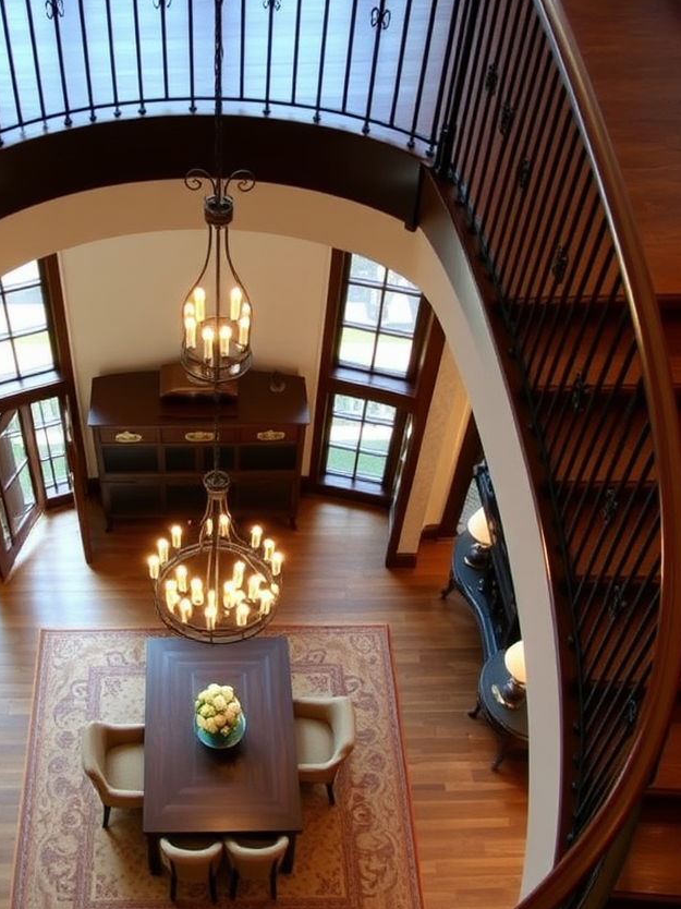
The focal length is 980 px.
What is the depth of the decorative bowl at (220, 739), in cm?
565.2
